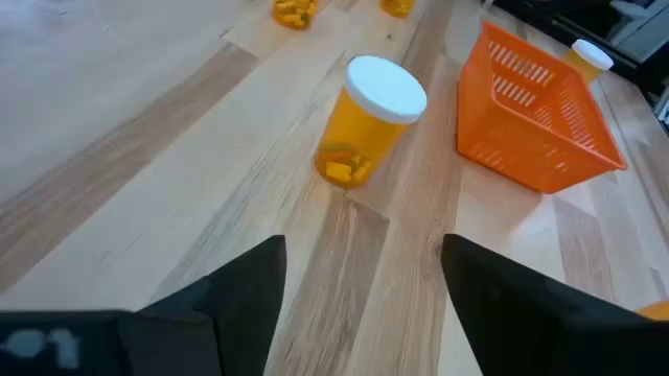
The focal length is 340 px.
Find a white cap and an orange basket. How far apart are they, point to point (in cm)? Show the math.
White cap: pixel (384, 89), depth ≈ 16.9 cm
Orange basket: pixel (533, 130), depth ≈ 23.4 cm
Gap in the image plane ≈ 11.3 cm
Depth gap = 23.4 − 16.9 = 6.5 cm
Total distance = √(gap in the image plane² + depth gap²) = √(11.3² + 6.5²) = 13.0 cm
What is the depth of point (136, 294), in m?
0.137
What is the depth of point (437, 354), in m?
0.168
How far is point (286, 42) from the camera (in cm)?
28.8
